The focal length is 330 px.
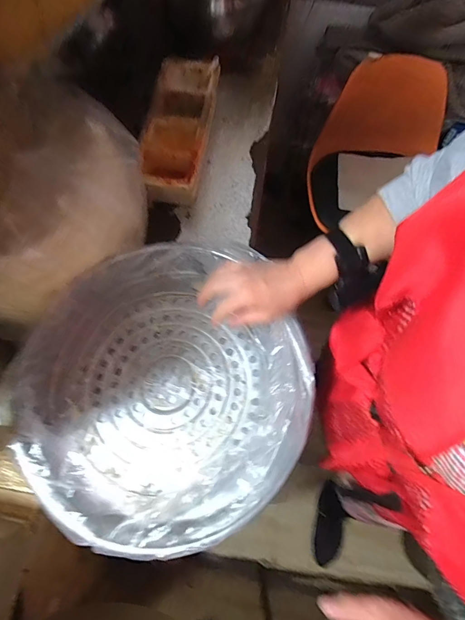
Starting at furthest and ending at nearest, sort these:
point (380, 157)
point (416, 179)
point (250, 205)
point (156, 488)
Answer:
point (380, 157), point (250, 205), point (156, 488), point (416, 179)

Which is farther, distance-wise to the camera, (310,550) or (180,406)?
(310,550)

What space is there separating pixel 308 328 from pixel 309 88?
0.682m

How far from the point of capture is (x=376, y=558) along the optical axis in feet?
3.558

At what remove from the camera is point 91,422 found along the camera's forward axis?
517 millimetres

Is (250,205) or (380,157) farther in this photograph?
(380,157)

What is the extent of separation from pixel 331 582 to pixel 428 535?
3.512ft

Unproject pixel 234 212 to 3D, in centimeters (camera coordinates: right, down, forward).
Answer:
(0.3, -18.9, 65.0)

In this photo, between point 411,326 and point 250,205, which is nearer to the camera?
point 411,326

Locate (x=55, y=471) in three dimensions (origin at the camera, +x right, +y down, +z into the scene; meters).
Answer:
(-0.226, 0.206, 0.428)

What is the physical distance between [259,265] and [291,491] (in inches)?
40.37

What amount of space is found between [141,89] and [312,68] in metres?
0.459

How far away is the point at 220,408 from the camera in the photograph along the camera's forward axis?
1.700 ft

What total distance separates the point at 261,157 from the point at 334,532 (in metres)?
1.181

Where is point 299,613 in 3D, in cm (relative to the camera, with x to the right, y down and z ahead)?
(16.6, 74.8, 82.4)

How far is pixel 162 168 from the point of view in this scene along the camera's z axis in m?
0.651

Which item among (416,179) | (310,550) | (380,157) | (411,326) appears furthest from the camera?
(310,550)

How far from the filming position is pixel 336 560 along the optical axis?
3.572 ft

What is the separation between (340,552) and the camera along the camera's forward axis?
1100 millimetres

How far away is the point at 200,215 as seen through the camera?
651 millimetres

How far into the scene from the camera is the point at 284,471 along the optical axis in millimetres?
421

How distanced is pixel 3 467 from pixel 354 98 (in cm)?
111.3

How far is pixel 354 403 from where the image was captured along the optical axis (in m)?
0.430
